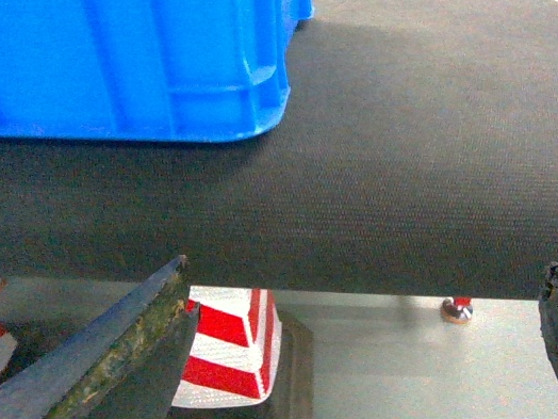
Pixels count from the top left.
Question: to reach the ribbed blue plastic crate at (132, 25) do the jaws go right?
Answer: no

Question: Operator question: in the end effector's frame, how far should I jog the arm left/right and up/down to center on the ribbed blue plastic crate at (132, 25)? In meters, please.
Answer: left 0.096 m, then up 0.032 m

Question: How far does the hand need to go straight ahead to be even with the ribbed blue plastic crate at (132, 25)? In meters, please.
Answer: 0.117 m

